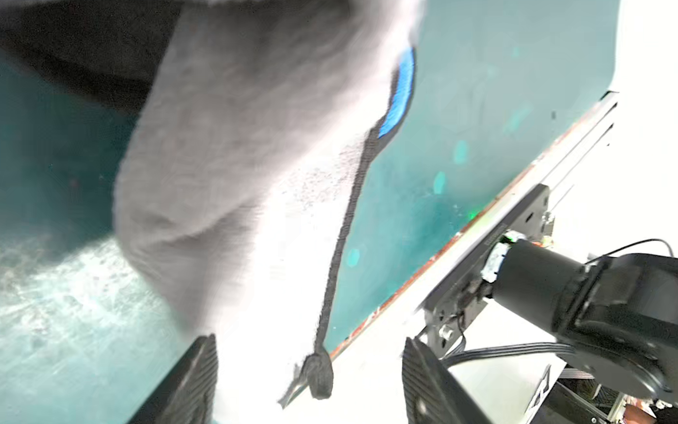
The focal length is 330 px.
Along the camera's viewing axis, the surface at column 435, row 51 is 191 mm out.
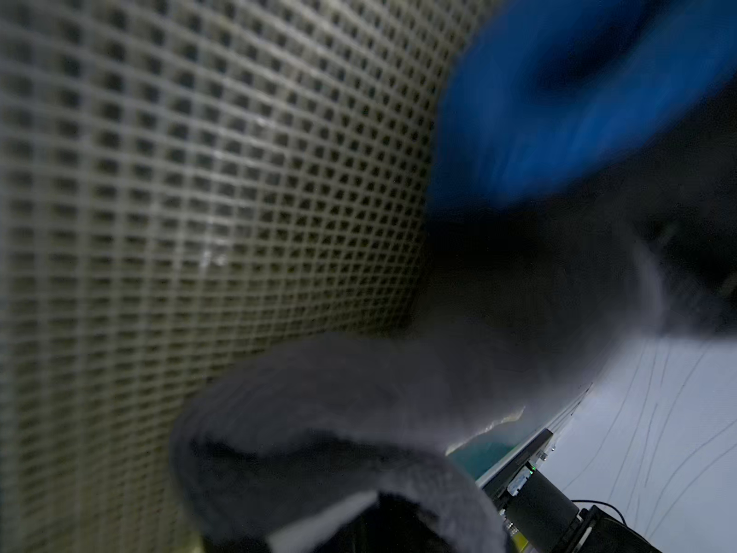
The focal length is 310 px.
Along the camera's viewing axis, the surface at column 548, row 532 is 339 mm out.
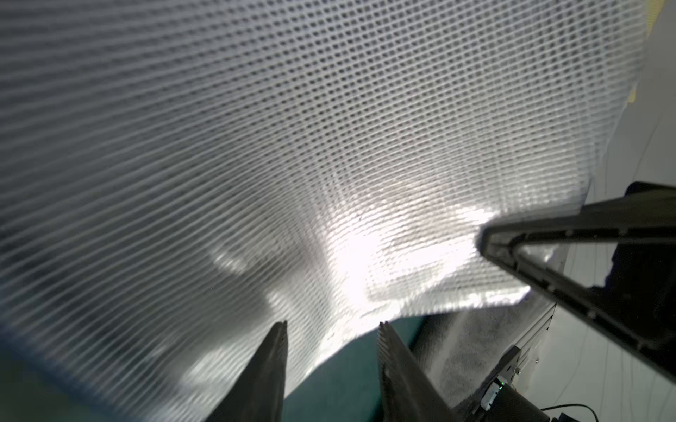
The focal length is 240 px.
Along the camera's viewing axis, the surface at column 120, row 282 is 70 mm out.
